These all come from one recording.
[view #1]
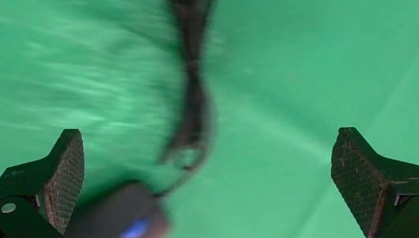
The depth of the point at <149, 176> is 260mm.
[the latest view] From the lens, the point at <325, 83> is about 283mm away.
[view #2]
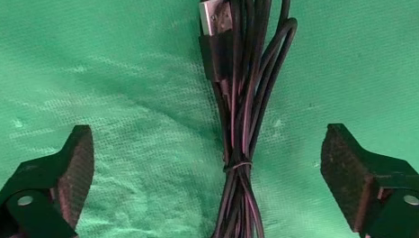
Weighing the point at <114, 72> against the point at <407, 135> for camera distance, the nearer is the point at <114, 72>.
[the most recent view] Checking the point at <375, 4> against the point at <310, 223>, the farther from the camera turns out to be the point at <310, 223>.
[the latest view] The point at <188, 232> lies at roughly 172mm from the camera.
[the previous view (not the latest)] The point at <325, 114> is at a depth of 290mm.
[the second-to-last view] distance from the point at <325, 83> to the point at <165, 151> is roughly 123mm
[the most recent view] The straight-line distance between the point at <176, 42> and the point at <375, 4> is 79mm.
